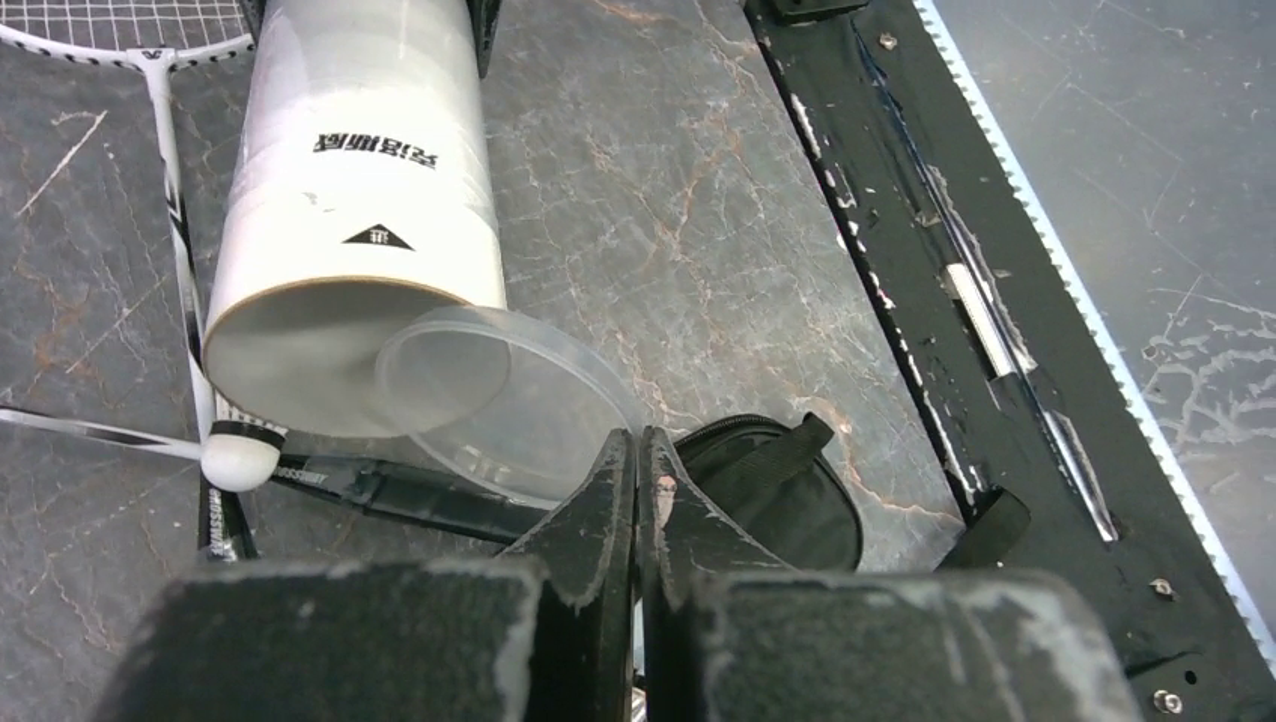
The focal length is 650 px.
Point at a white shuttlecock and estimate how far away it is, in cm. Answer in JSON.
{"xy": [246, 439], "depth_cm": 25.1}
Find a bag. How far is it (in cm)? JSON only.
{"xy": [756, 465], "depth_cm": 29.8}
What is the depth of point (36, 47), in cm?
31.4
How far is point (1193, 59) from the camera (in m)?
0.454
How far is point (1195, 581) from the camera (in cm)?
33.3
